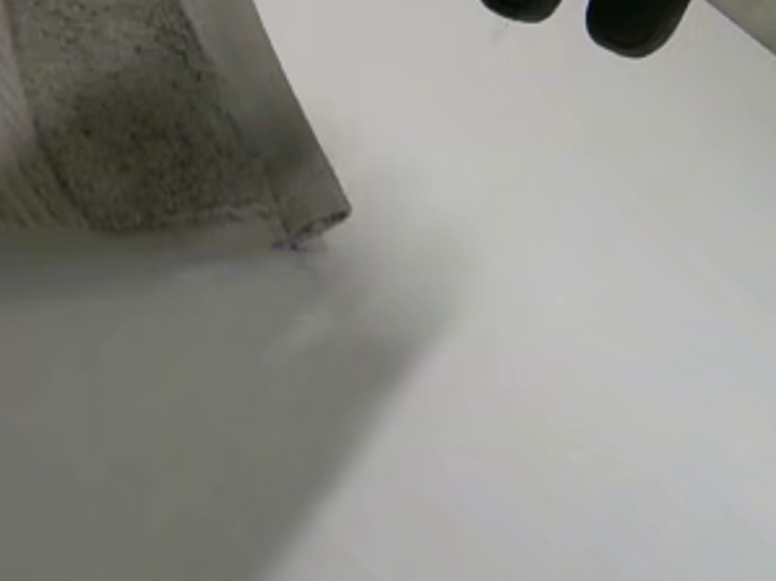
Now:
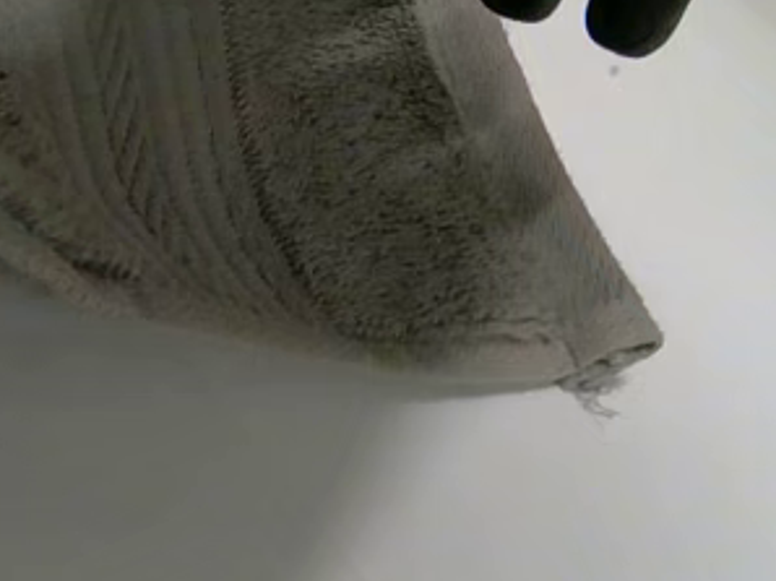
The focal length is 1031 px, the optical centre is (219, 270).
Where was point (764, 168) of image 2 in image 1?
[473, 40]
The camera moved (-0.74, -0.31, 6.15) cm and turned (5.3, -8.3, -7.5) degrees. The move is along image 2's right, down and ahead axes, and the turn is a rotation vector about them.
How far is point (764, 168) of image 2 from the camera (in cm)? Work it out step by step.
Same point in image 1: (473, 40)
Lens distortion: small
Corrected for the turn = (473, 40) rotated by (-5.3, 8.3, 7.5) degrees = (656, 175)
Disparity in x = 656 - 764 = -108 px
Pixels from centre = 656 - 219 = 437 px
Depth = (focal length × move right - pixels from centre × move ahead) / disparity = (1031 × (-0.74) - 437 × 6.15) / (-108) = (-762.94 - 2687.55) / (-108) = -3450.49 / (-108) = 31.9 cm
